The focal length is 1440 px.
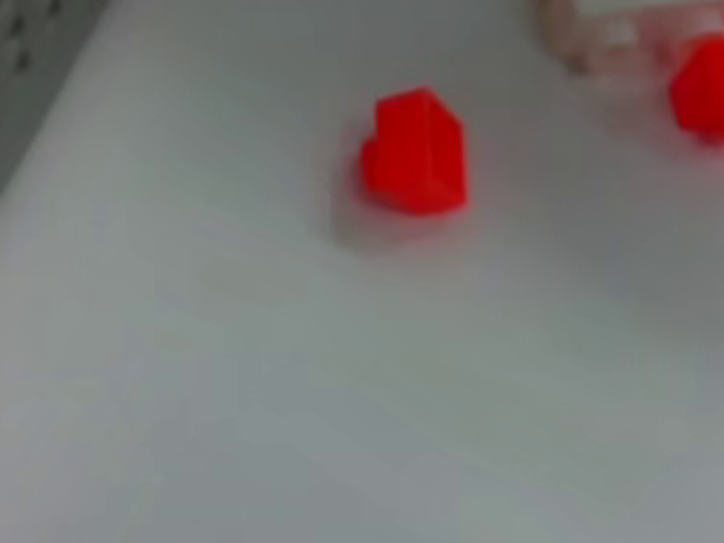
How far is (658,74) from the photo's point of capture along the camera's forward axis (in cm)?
25.4

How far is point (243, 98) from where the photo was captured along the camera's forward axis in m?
0.240

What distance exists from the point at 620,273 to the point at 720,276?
0.056 feet

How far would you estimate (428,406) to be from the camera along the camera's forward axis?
0.749 feet

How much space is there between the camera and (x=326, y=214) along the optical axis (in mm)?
236

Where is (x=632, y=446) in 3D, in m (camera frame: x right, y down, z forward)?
(0.043, 0.028, 0.232)

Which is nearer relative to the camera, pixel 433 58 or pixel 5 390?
pixel 5 390

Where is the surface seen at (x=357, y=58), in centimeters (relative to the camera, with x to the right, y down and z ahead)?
(-0.1, -3.6, 24.6)

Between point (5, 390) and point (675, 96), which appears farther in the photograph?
point (675, 96)

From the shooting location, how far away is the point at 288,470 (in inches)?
8.71

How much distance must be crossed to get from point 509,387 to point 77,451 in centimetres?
6.9

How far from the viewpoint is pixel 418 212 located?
238mm

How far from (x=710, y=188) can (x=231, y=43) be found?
8.5 cm

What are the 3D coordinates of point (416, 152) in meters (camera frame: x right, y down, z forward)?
(0.009, -0.019, 0.230)

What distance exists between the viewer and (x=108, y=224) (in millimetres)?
229

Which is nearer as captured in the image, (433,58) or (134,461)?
(134,461)

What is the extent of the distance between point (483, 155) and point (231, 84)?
4.4 cm

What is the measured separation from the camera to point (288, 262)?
23.2cm

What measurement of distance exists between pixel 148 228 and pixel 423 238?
45mm

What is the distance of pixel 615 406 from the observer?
0.766 ft

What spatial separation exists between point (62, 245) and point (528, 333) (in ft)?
0.249
